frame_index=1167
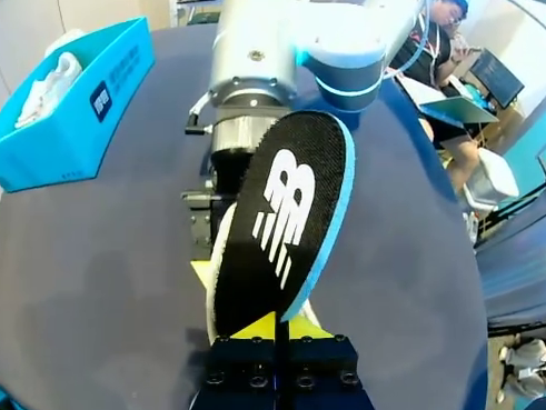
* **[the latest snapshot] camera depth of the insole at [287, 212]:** 11 cm
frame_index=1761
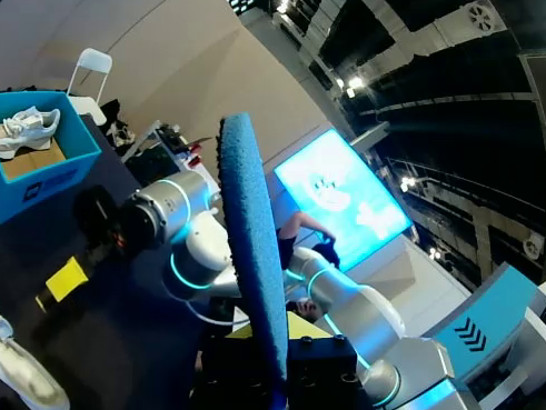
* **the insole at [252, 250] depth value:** 6 cm
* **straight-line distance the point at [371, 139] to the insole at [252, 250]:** 641 cm
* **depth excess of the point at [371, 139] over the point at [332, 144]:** 380 cm
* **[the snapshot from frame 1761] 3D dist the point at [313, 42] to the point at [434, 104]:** 350 cm
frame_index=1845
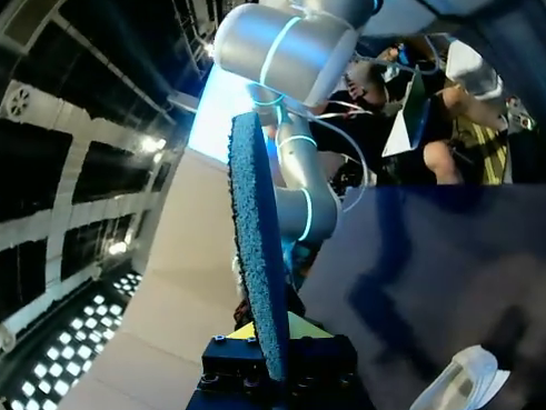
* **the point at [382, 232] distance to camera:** 65 cm
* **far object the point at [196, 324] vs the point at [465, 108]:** The point at [196, 324]
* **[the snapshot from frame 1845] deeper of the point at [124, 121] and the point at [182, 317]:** The point at [124, 121]
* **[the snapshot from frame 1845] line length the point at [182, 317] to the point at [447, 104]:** 294 cm
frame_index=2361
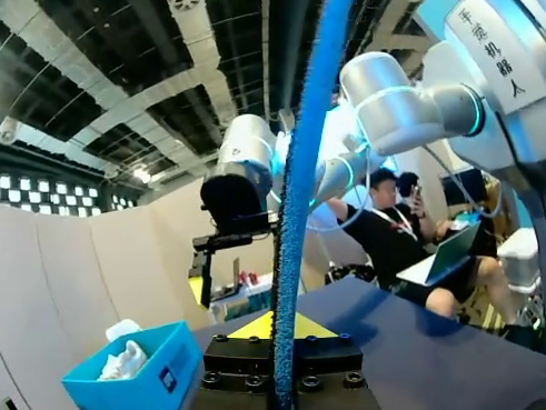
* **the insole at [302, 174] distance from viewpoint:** 6 cm
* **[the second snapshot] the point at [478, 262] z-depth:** 453 cm
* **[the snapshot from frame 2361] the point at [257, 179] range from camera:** 35 cm
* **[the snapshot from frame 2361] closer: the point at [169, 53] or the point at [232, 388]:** The point at [232, 388]
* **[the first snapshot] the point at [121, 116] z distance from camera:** 35 cm
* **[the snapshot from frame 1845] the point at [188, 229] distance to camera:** 234 cm
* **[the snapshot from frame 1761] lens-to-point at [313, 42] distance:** 514 cm
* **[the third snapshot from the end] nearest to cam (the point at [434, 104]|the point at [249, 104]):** The point at [249, 104]
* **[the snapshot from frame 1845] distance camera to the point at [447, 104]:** 85 cm
